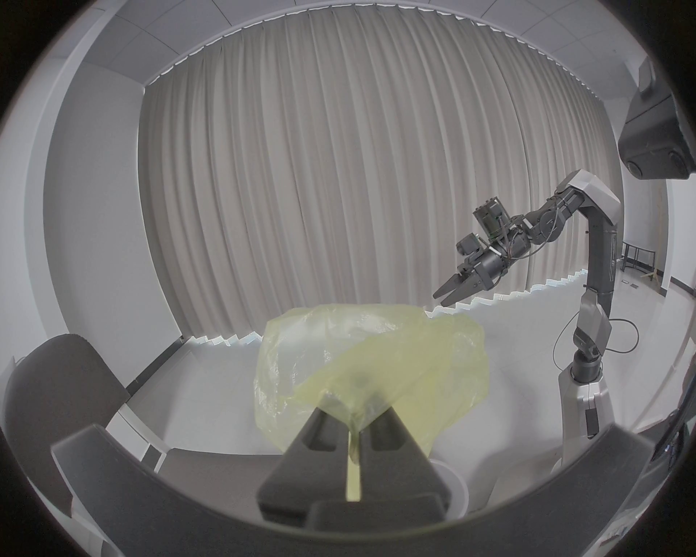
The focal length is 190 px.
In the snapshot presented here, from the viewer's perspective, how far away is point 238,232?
4.194ft

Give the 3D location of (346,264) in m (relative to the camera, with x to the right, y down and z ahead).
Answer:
(-0.018, -0.112, 1.361)

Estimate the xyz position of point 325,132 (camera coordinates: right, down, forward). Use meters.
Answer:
(-0.156, -0.995, 1.062)

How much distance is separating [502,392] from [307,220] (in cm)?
154.8

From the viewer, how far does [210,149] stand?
1066mm

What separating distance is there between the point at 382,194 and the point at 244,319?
1498 millimetres

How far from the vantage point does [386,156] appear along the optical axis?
1.101m

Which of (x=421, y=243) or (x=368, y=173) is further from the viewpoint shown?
(x=421, y=243)

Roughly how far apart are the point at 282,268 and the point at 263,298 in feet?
1.067

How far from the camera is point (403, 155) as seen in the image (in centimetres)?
109.4

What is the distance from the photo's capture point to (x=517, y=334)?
97.8 cm

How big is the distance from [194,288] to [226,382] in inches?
34.84

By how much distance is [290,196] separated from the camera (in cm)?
121.1

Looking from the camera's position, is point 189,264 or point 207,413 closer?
point 207,413

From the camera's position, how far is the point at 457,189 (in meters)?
1.153

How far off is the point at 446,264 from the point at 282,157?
55.84 inches

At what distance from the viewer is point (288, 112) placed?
1015 millimetres

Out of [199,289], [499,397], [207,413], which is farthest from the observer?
[199,289]

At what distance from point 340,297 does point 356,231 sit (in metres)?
0.512

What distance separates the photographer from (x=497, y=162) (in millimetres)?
1082

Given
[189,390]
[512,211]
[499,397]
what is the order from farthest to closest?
[512,211]
[189,390]
[499,397]

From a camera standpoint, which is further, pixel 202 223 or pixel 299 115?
pixel 202 223

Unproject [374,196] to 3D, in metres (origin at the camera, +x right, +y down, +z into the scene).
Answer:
(0.172, -0.555, 1.186)
